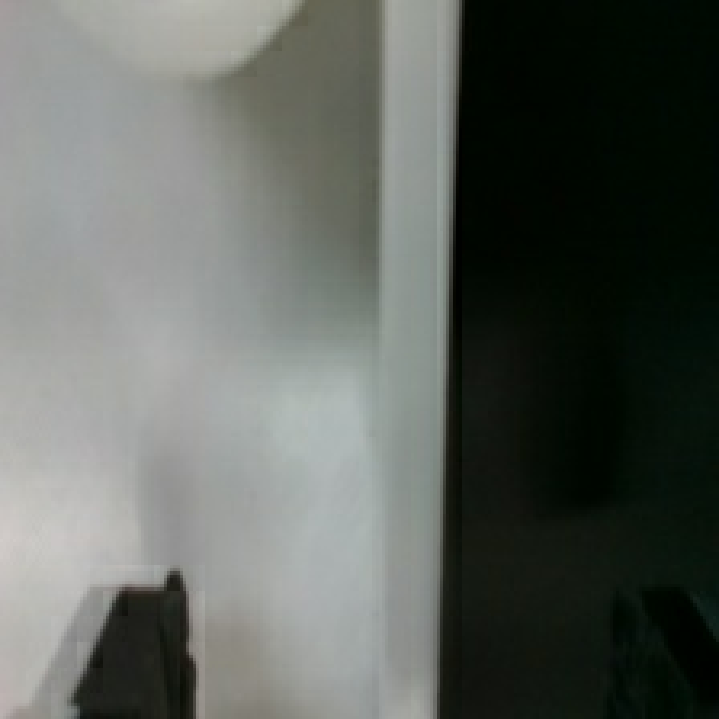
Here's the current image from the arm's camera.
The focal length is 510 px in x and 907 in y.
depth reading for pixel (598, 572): 11 centimeters
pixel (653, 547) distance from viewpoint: 11 centimeters
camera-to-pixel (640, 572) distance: 11 centimeters
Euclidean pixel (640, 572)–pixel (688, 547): 1 centimeter
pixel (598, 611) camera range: 11 centimeters
